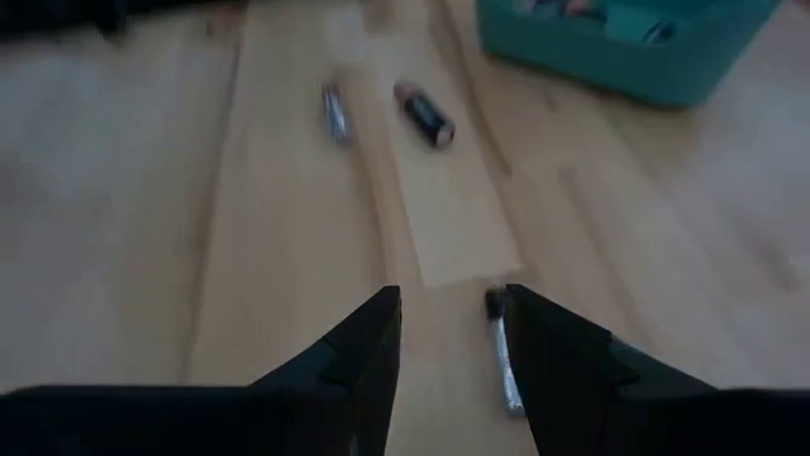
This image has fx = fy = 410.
Given the gripper's current pointing direction, how far ahead of the fingertips is the dark battery at x=437, y=127 (m)? 0.115 metres
Where does the teal bin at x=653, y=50 sit laterally compared with the fingertips (m)? 0.103 metres to the right
Approach-axis distance from fingertips to the teal bin, please. Measure in m. 0.111 metres
